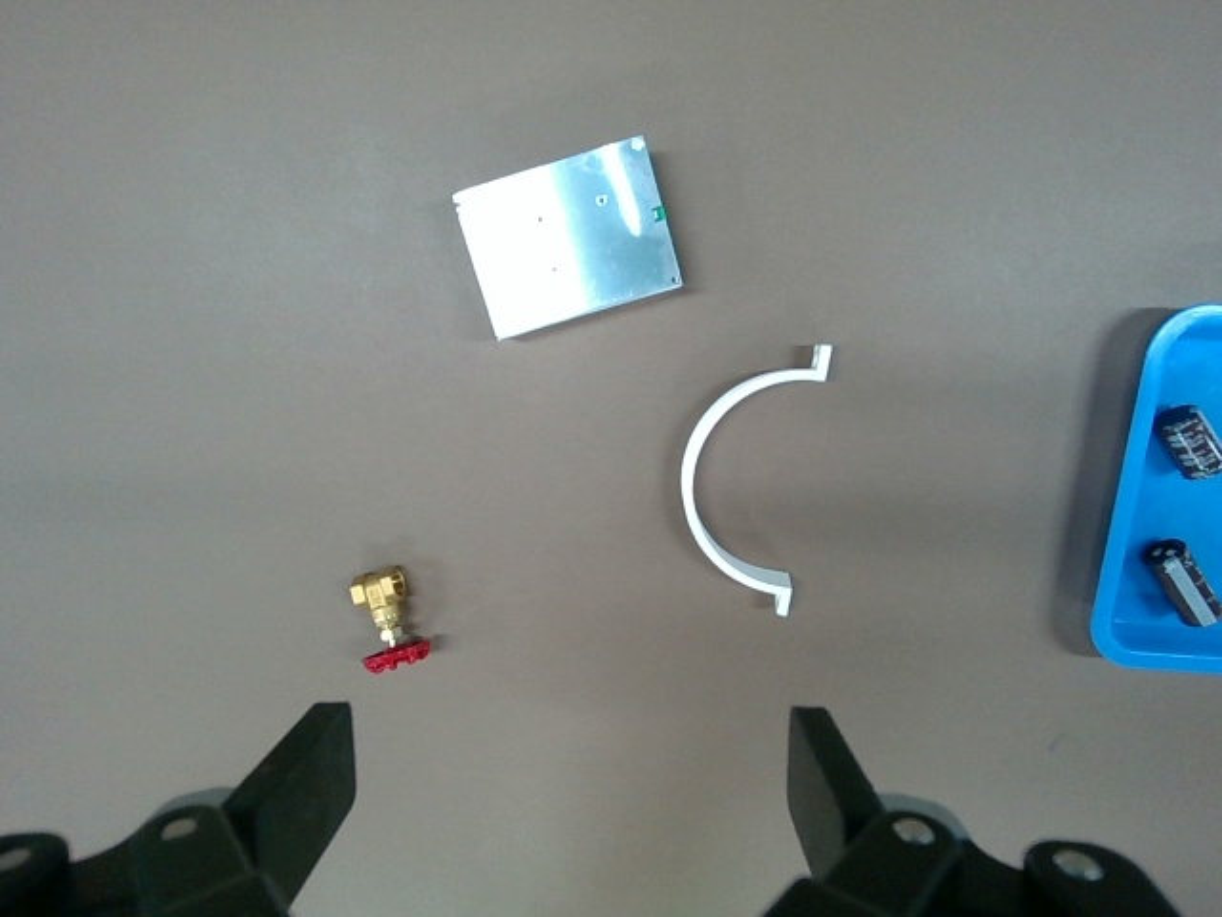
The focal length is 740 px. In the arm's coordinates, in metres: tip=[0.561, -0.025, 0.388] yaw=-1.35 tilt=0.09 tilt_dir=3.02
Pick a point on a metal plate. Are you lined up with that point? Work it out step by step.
Metal plate: at (569, 234)
Spot straight below the gripper: (619, 458)
Offset right in the image: about -0.028 m
Offset up in the image: about 0.157 m
Image right, in the arm's axes = (cos(yaw), sin(yaw)) = (cos(-1.35), sin(-1.35)) = (0.219, -0.976)
Image up, in the arm's axes = (-sin(yaw), cos(yaw)) = (0.976, 0.219)
Move = offset right * image right + offset up * image up = -0.028 * (0.219, -0.976) + 0.157 * (0.976, 0.219) = (0.147, 0.062) m
Goal = tip + move = (0.561, -0.025) + (0.147, 0.062) = (0.708, 0.037) m
Length of the move = sqrt(0.147^2 + 0.062^2) = 0.160 m
Lined up (within 0.02 m)? 0.160 >= 0.02, so no
